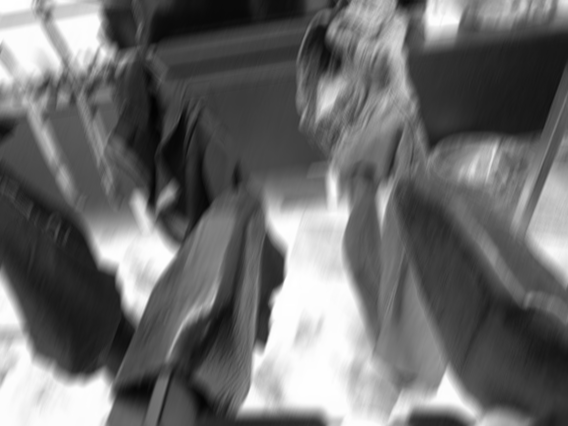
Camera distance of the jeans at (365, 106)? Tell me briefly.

Somewhere near 393 mm.

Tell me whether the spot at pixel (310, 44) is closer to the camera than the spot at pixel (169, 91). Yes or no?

No.

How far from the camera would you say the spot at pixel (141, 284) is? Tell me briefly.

That's 1080 mm.

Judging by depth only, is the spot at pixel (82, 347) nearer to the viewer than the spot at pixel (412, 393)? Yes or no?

Yes.

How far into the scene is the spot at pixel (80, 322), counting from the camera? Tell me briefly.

It's roughly 467 mm from the lens.

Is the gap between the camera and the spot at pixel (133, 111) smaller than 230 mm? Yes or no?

No.

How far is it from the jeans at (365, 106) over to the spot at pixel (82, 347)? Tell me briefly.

That's roughly 475 mm.

